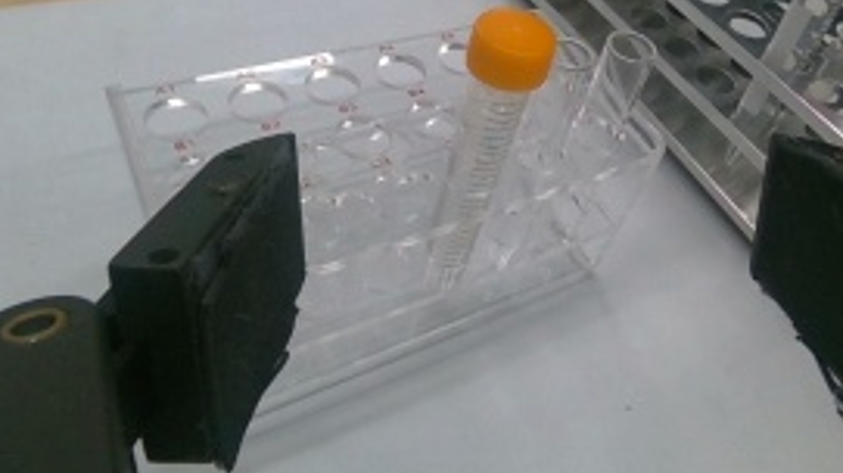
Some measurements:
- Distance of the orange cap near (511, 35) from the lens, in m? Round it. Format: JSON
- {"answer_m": 0.16}
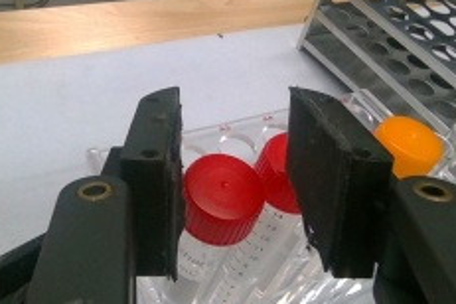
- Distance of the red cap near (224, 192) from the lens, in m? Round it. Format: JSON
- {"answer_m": 0.09}
